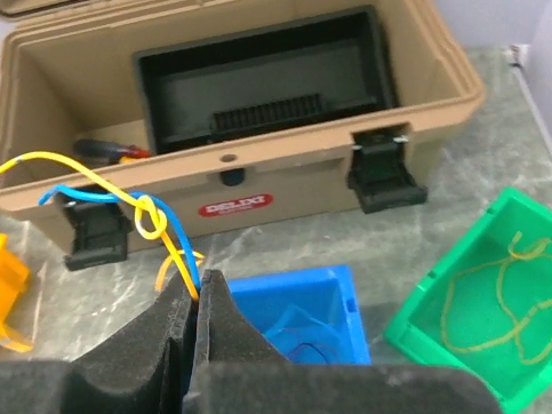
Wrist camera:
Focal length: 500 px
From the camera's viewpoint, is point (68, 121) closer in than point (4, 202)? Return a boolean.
False
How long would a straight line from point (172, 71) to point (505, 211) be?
39.0 cm.
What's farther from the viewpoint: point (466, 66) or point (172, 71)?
Point (172, 71).
